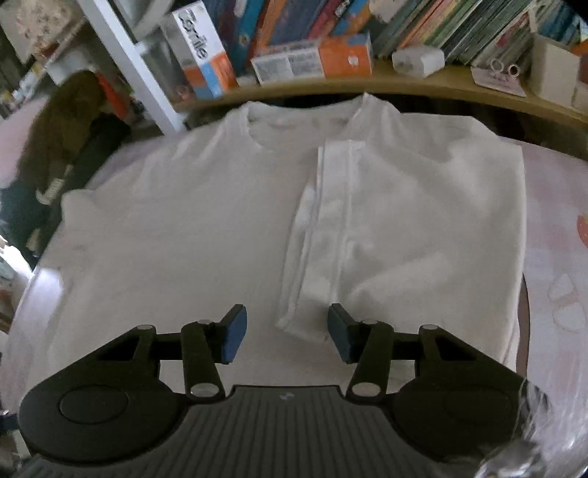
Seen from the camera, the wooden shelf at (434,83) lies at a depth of 22.2 centimetres.
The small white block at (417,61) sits 21.7 centimetres from the camera.
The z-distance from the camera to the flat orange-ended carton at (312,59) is 26.6 centimetres.
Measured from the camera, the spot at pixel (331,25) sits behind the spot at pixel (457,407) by 21.5 centimetres.
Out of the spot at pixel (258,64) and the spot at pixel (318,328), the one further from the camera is the spot at pixel (258,64).
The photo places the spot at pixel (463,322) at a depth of 13.2 centimetres.
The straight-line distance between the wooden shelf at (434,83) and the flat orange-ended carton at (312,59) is 14.0 centimetres.
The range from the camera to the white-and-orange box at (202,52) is 28.9 centimetres.
